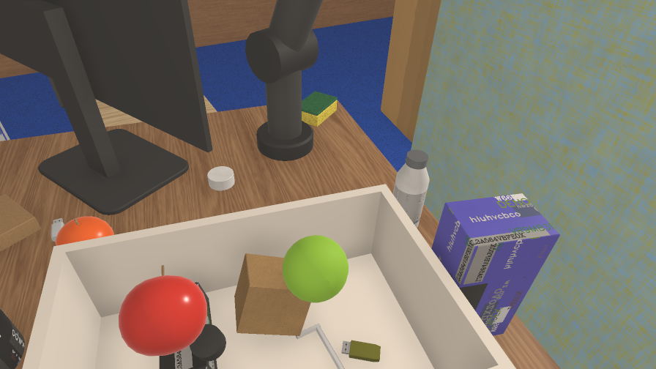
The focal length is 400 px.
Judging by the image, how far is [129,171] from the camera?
27.34 inches

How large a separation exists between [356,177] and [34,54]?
1.880 ft

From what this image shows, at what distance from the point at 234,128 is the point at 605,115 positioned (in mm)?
664

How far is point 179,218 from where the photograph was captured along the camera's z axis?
623mm

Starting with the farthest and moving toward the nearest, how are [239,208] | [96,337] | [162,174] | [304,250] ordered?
1. [162,174]
2. [239,208]
3. [96,337]
4. [304,250]

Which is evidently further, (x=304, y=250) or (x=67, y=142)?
(x=67, y=142)

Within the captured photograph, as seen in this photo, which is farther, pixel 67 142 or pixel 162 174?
pixel 67 142

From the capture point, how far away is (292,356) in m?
0.45

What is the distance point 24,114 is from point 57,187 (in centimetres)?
216.6

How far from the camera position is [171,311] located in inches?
13.44

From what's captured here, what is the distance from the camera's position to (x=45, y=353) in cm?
33.1

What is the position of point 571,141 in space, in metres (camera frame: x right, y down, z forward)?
(0.418, -0.073, 0.684)

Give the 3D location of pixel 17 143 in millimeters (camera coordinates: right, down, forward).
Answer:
(-596, -79, 766)

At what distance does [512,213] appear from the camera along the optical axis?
401 millimetres

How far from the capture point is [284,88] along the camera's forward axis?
2.244ft

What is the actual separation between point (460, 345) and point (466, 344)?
0.01m

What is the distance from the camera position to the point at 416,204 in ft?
1.92
